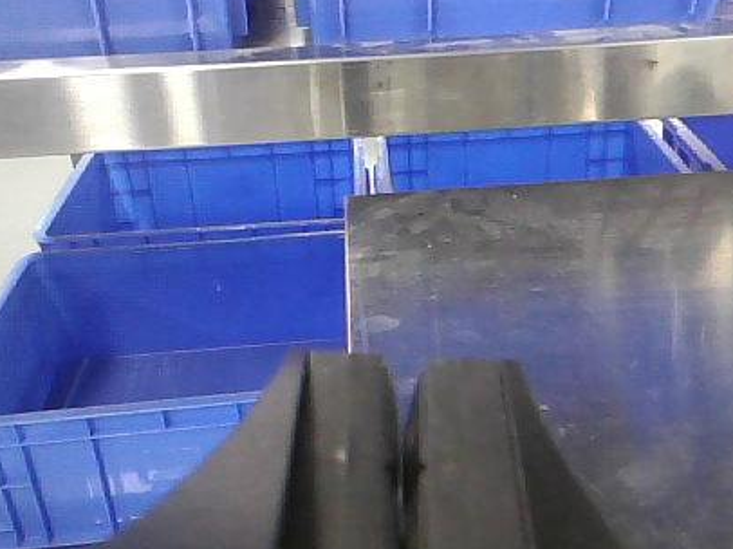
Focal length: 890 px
Need depth of the surface at [89, 58] from the camera. A rough figure will do. 25 inches.
How much farther than the surface at [91, 239] is the surface at [526, 161] from the camera? A rough figure will do. 14 inches.
I need to know which of the surface at [479, 432] and the surface at [591, 158] is farther from the camera. The surface at [591, 158].
Which one's nearer, the surface at [407, 51] or the surface at [641, 385]? The surface at [641, 385].
